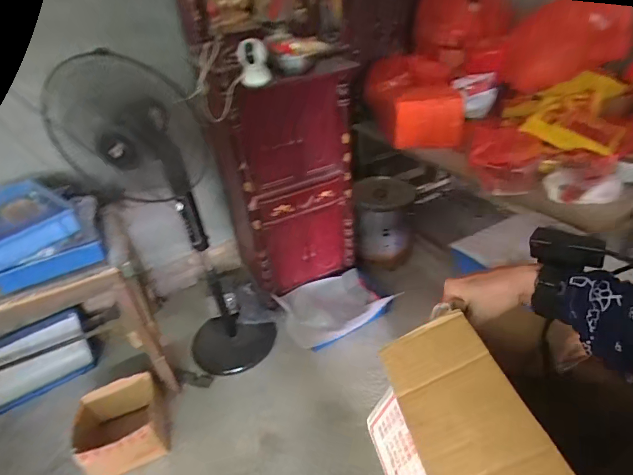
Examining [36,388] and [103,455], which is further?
[36,388]

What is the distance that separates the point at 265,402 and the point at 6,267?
0.925 metres

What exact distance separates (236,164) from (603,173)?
4.184ft

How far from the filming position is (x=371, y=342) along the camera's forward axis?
1.524m

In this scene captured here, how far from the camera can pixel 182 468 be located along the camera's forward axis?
1.215 meters

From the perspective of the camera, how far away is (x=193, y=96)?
122.0 centimetres

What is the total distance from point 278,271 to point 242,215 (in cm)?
31.1

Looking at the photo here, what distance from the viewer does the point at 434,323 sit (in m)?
0.413

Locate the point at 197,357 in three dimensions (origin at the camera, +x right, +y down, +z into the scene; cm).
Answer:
(-50.7, 51.3, 158.8)

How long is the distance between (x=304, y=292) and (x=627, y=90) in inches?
59.40

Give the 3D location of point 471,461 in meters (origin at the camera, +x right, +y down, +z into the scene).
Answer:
(0.138, 0.199, 0.331)

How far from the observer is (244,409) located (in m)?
1.372

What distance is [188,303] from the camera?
2.016 m

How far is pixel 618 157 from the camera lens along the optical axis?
1.132 meters

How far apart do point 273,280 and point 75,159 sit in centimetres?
93.3

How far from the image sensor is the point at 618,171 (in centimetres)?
112.9

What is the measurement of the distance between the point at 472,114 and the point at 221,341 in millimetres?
1524

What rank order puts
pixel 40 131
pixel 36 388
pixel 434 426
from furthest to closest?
1. pixel 36 388
2. pixel 40 131
3. pixel 434 426

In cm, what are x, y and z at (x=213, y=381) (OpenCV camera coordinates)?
(-42.4, 59.2, 152.8)

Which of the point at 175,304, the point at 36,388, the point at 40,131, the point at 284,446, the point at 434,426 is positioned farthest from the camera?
the point at 175,304

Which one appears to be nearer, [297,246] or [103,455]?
[103,455]

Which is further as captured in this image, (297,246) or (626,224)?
(297,246)

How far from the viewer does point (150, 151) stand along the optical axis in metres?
1.133
